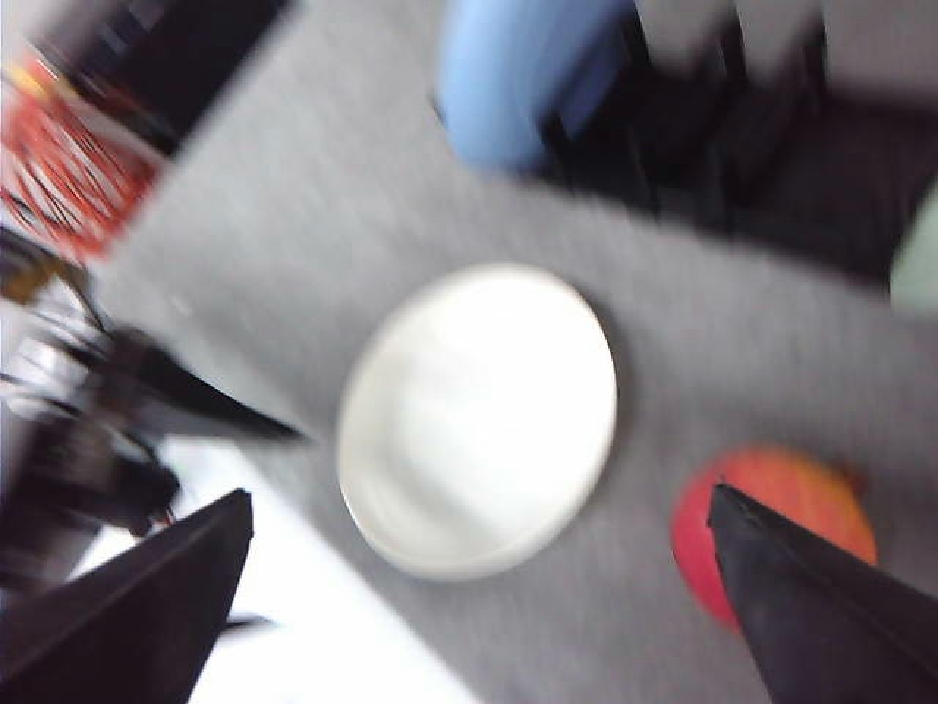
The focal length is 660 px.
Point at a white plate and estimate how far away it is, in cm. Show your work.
Location: (477, 418)
Edge pixels: (364, 535), (590, 309)
Apparent size = sqrt((590 - 364)^2 + (535 - 309)^2) = 320 px
Actual size ≈ 20.3 cm
Depth = focal length * actual size / apparent size = 660 * 20.3 / 320 = 41.9 cm
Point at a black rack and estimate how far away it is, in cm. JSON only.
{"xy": [789, 162], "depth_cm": 40.2}
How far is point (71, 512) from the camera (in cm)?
32.1
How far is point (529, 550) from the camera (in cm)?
37.3
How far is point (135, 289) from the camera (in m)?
0.75
